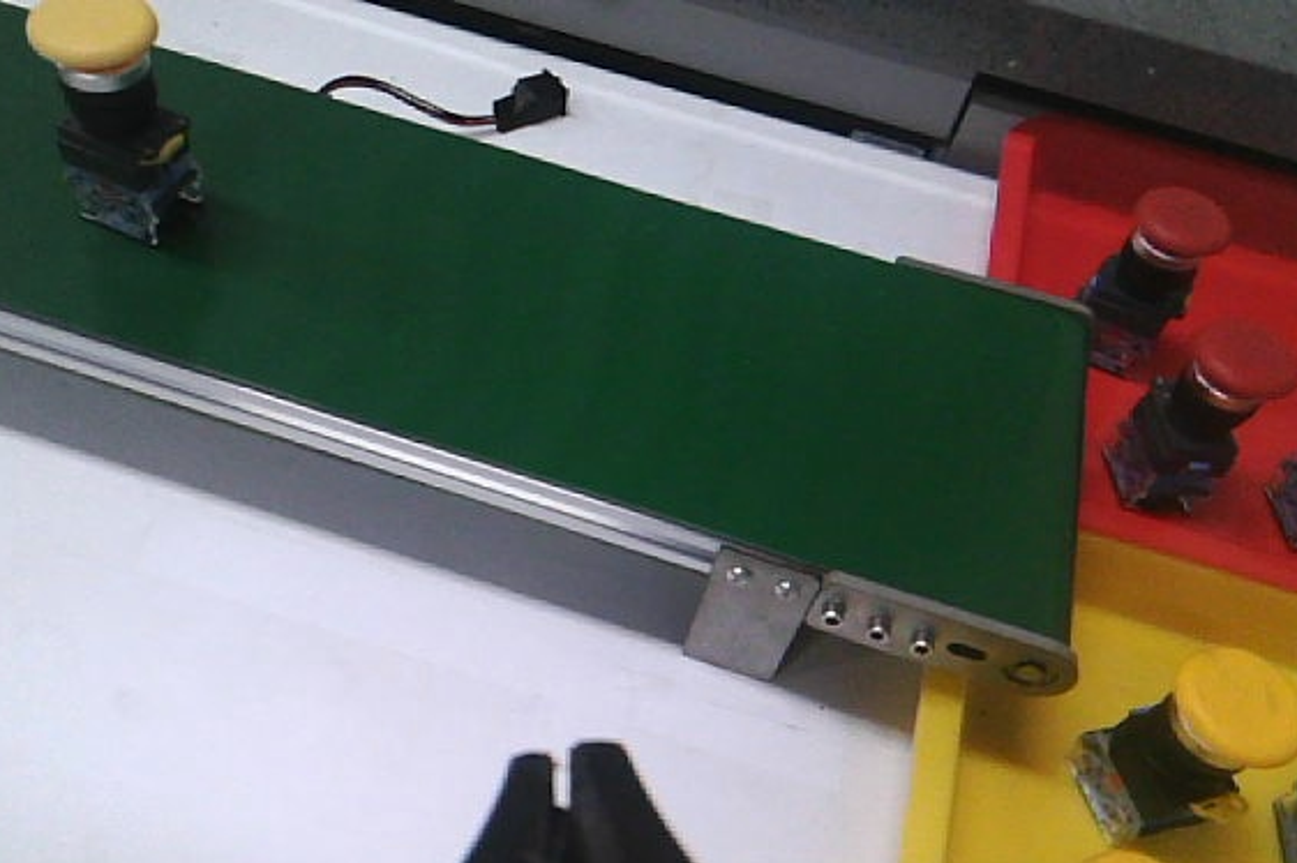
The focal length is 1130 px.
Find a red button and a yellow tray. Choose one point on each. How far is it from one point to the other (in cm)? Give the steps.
Red button: at (1182, 224), depth ≈ 45.1 cm
Yellow tray: at (998, 829), depth ≈ 38.1 cm
Offset in the image plane ≈ 24.1 cm
Depth offset = 45.1 - 38.1 = 7.0 cm
Straight-line distance = √(offset in the image plane² + depth offset²) = √(24.1² + 7.0²) = 25.1 cm
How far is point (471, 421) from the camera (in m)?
0.371
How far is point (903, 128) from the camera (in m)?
0.589
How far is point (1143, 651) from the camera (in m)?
0.425
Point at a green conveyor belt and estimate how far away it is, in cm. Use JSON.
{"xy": [820, 404], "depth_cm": 39.0}
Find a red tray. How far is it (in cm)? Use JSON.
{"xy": [1076, 174], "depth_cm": 56.5}
